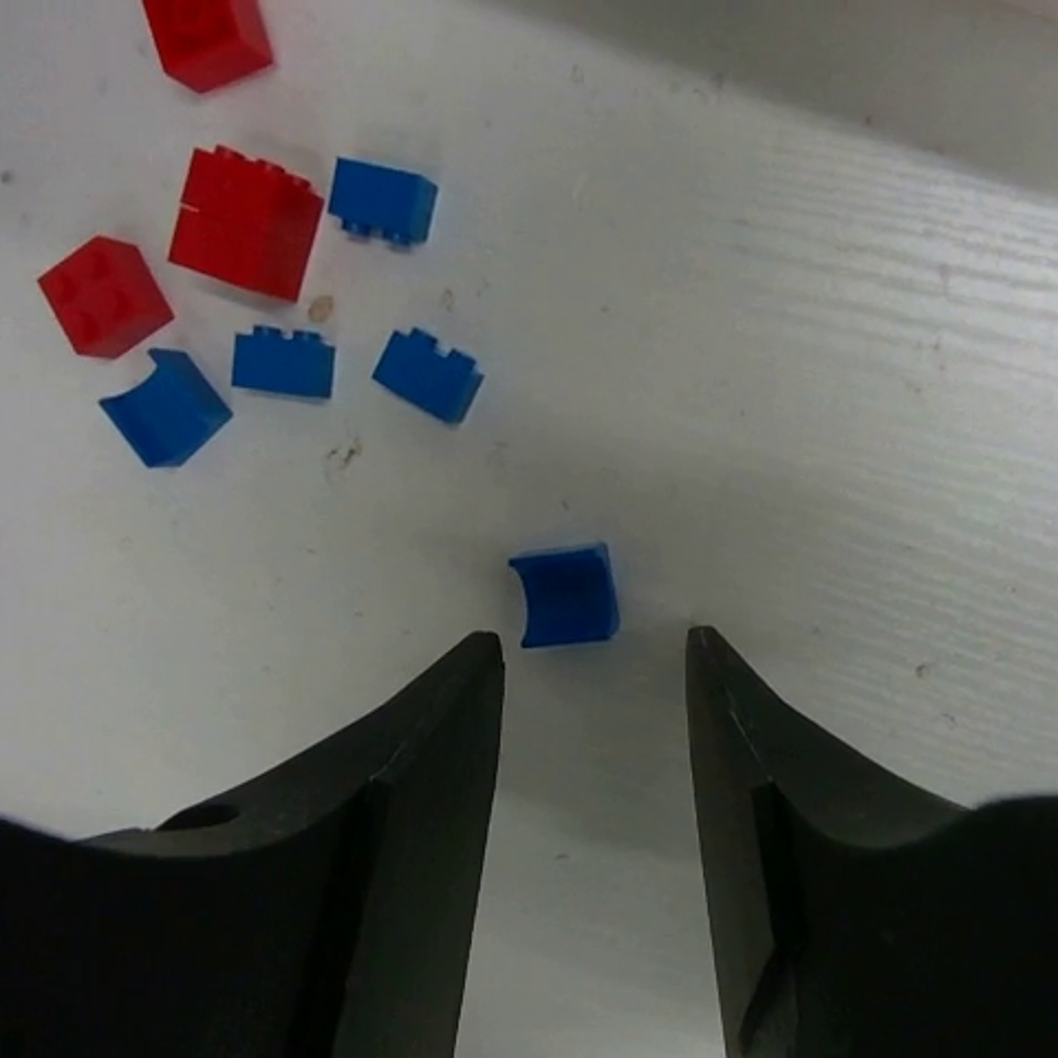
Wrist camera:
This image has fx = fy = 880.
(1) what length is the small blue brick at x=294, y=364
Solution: 18 mm.
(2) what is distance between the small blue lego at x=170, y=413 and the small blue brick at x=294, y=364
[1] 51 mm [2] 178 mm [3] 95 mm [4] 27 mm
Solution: [4]
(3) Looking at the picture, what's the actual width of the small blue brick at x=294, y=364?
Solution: 10 mm.
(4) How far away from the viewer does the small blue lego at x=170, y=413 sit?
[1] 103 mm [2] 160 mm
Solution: [2]
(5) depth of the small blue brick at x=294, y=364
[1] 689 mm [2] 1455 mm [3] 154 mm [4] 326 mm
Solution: [3]
